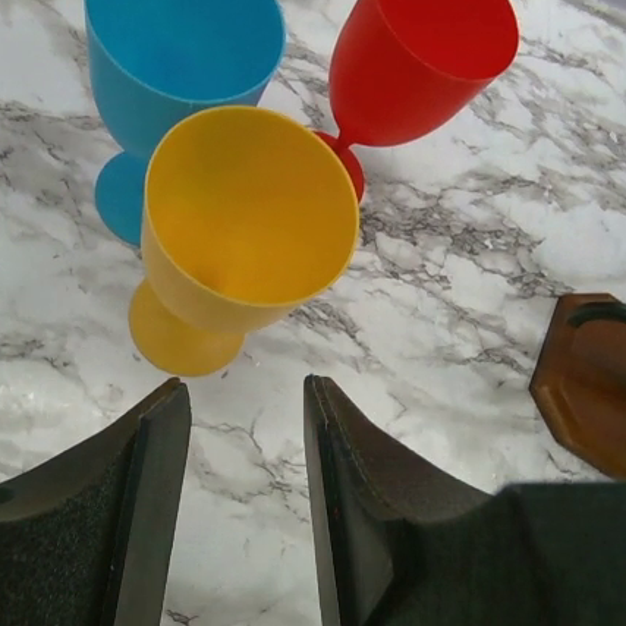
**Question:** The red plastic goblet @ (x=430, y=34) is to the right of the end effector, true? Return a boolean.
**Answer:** true

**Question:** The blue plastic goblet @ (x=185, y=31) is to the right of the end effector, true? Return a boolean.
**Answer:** false

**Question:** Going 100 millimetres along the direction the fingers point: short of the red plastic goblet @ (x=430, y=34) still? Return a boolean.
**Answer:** true

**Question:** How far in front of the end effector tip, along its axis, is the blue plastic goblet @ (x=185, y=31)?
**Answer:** 21.2 centimetres along the approach axis.

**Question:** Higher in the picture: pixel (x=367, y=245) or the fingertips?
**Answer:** Pixel (x=367, y=245) is higher in the picture.

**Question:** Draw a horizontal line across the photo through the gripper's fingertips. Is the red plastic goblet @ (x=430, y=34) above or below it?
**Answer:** In the photo, the red plastic goblet @ (x=430, y=34) is above the gripper's fingertips.

